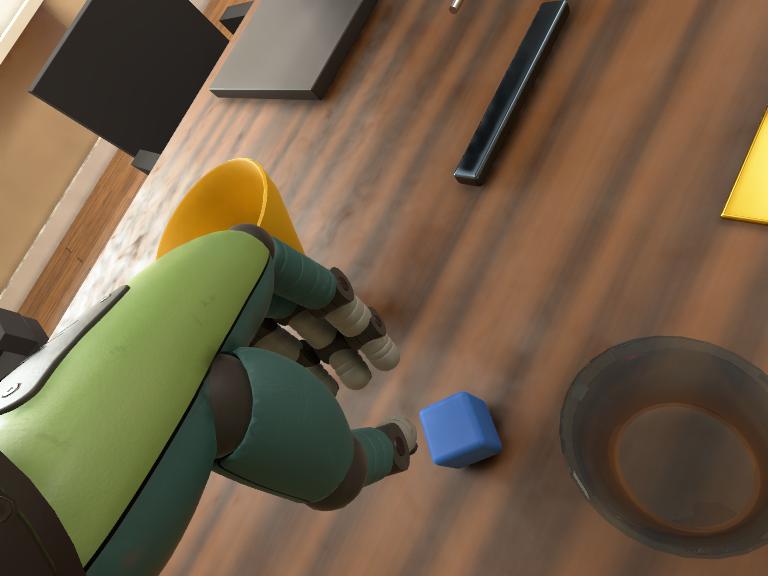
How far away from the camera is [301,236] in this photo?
16.73 inches

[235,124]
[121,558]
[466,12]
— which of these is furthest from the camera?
[235,124]

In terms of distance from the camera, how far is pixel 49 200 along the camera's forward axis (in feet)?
9.674

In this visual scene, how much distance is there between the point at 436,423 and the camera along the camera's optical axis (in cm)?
24.6

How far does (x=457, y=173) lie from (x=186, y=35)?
132.4 centimetres

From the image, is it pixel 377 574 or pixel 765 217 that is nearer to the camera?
pixel 765 217

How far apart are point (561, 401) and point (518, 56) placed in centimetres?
25.7

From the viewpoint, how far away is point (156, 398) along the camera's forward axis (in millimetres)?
78

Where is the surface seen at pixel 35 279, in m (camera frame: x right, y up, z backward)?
(-2.304, 0.056, -2.984)

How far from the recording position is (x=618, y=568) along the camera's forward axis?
20.6 centimetres

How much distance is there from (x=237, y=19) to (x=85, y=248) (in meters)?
2.132

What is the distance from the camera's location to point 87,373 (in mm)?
77

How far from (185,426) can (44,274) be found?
11.869ft

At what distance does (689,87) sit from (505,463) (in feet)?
0.822

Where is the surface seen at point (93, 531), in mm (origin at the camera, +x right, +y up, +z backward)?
(-41, -34, -63)

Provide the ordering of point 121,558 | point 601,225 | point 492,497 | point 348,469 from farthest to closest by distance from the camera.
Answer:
point 601,225
point 492,497
point 348,469
point 121,558

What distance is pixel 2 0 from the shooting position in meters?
2.478

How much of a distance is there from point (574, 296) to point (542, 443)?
8.6cm

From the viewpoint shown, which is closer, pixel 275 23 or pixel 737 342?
pixel 737 342

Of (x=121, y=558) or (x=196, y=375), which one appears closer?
(x=121, y=558)

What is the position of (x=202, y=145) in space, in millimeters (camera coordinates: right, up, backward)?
(-249, 196, -620)

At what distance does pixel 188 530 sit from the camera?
36.0 centimetres

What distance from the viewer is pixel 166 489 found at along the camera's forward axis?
0.073 metres
